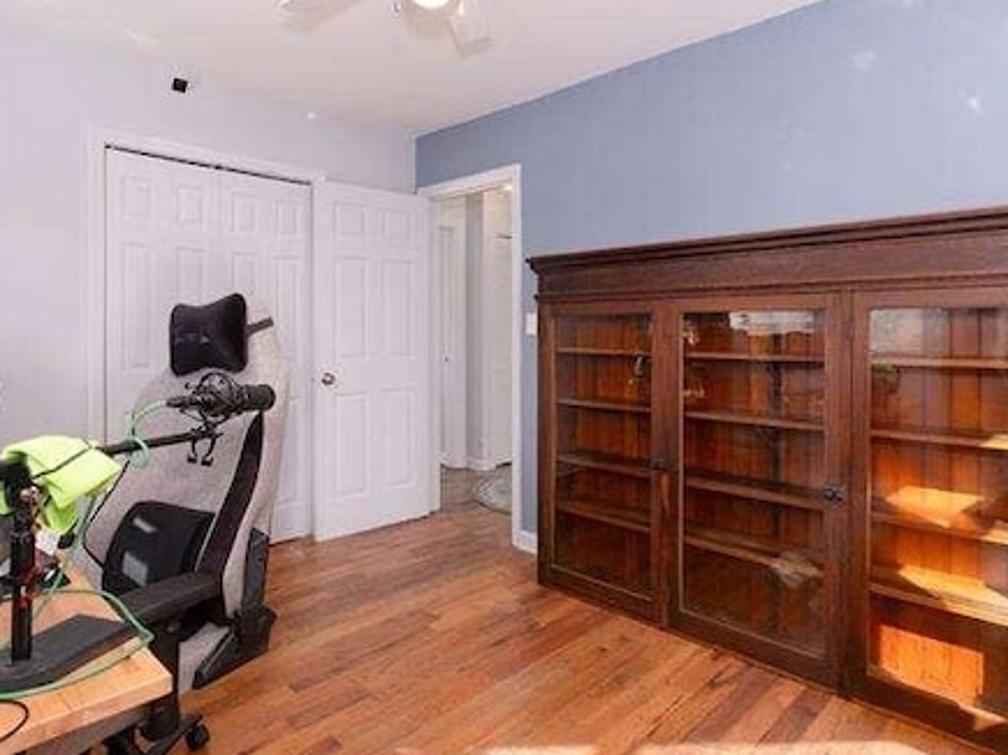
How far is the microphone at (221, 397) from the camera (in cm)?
144.3
